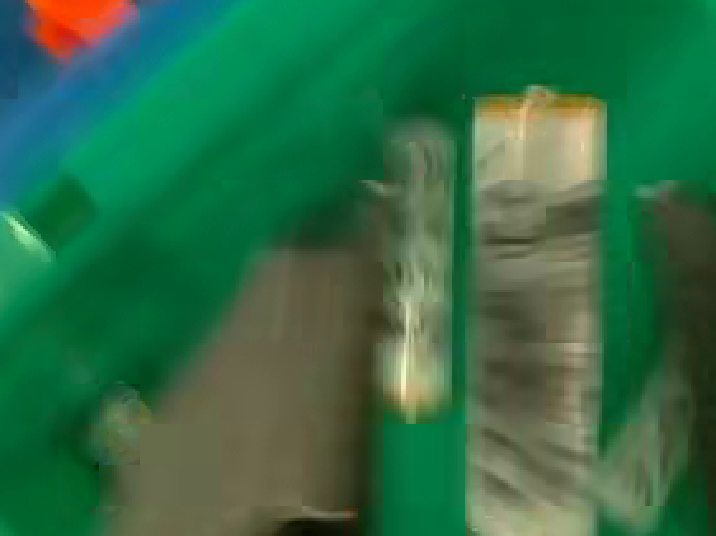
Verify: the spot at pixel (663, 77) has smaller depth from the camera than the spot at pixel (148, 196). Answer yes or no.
no
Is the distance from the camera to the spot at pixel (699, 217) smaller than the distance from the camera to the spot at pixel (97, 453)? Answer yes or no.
yes
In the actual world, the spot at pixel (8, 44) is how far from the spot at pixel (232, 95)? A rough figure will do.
roughly 9 cm
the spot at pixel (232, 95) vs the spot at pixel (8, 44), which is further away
the spot at pixel (8, 44)
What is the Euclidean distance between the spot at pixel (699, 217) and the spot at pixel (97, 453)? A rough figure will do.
roughly 11 cm
